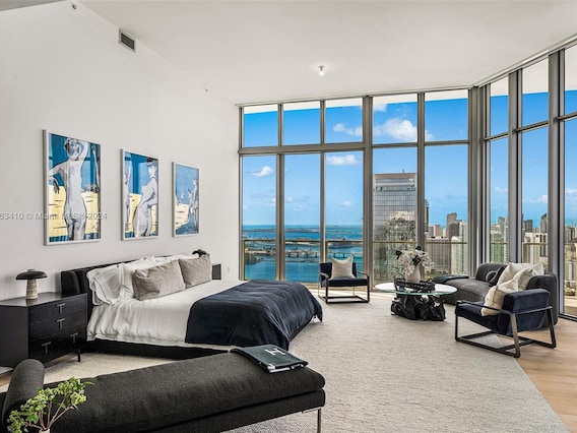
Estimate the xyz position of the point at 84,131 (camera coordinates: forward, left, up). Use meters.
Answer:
(4.76, 2.15, 0.90)

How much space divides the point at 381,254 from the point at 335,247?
85cm

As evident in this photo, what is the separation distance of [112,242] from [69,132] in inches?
51.6

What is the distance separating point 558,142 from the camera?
587 centimetres

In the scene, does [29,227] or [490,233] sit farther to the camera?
[490,233]

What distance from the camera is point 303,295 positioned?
528 cm

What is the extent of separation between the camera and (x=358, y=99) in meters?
8.08

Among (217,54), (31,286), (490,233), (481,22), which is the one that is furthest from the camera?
(490,233)

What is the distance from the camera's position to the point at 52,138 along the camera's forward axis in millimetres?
4320

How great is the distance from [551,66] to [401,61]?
1981 mm

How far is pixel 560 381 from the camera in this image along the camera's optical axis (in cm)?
356

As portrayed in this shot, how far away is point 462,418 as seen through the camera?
289 centimetres

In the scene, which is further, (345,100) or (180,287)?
(345,100)

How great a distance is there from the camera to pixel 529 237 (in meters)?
6.35

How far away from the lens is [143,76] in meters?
5.76

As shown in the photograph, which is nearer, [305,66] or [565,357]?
[565,357]

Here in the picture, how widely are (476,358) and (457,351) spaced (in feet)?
0.83

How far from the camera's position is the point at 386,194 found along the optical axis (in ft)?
26.1

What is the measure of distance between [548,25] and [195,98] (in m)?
4.92

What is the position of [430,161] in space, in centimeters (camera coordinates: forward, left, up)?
(777, -250, 98)

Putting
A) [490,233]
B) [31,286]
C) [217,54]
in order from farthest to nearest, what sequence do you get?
[490,233], [217,54], [31,286]

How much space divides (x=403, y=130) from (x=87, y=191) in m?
5.38

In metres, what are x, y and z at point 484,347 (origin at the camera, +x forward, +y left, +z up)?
(4.45, -1.99, -1.33)
